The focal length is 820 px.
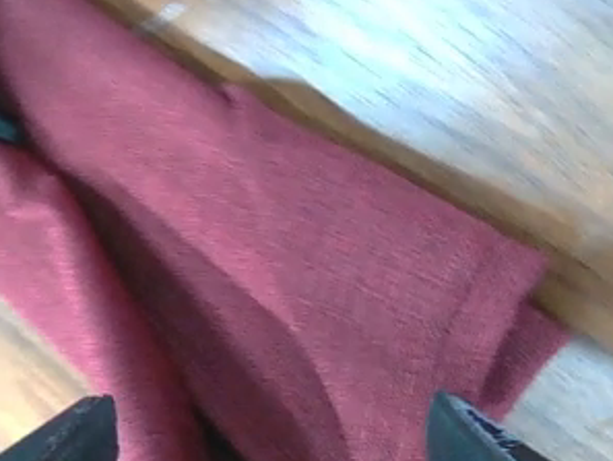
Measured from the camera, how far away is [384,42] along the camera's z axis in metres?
0.169

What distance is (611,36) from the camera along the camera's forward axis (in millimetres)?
146

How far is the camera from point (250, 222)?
7.36 inches

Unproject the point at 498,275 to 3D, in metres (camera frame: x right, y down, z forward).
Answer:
(0.037, 0.009, 0.158)

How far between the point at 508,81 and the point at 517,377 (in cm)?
5.7

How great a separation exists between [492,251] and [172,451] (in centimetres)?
8.2

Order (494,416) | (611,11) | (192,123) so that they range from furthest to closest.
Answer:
1. (192,123)
2. (494,416)
3. (611,11)

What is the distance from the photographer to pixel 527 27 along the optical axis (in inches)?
6.04

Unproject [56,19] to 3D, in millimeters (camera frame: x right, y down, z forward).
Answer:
(-61, -51, 201)

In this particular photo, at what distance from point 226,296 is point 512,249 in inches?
2.95

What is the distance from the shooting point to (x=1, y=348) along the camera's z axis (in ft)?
0.912

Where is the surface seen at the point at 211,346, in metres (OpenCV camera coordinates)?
(-0.024, 0.029, 0.203)

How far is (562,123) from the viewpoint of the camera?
0.155 meters

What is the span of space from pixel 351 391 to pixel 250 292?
1.38 inches

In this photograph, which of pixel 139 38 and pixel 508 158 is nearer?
pixel 508 158

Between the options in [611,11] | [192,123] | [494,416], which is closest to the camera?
[611,11]

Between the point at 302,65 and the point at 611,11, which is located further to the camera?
the point at 302,65

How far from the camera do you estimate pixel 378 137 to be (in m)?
0.176

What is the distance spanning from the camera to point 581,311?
164 millimetres

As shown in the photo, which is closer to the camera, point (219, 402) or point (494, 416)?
point (494, 416)

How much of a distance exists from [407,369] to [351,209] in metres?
0.036

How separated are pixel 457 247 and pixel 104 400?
0.241ft

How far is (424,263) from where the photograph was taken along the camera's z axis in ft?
0.542
